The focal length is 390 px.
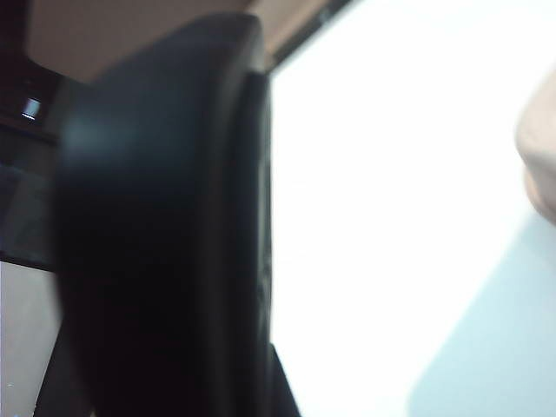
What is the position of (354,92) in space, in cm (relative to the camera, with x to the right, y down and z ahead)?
(7.3, -11.6, 40.0)

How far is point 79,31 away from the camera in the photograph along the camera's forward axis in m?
0.699

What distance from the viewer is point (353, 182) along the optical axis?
1.162 ft

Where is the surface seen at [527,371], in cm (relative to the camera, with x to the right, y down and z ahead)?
(11.7, 7.9, 19.0)

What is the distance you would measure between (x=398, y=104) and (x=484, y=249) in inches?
6.16

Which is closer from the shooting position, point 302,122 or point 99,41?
point 302,122

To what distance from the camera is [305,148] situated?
447 millimetres

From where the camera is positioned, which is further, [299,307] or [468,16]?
[299,307]

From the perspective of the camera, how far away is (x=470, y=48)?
0.291 m

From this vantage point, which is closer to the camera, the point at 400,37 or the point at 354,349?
the point at 354,349

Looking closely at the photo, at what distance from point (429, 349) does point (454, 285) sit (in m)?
0.041

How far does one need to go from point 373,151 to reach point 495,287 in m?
0.162

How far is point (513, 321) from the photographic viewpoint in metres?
0.203

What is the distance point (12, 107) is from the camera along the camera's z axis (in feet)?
7.558

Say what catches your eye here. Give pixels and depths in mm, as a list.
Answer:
- bright desk [391,175]: 316 mm

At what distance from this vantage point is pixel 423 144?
0.977 ft

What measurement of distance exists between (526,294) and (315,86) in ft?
1.127

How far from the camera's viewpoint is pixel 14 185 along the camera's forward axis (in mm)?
2175
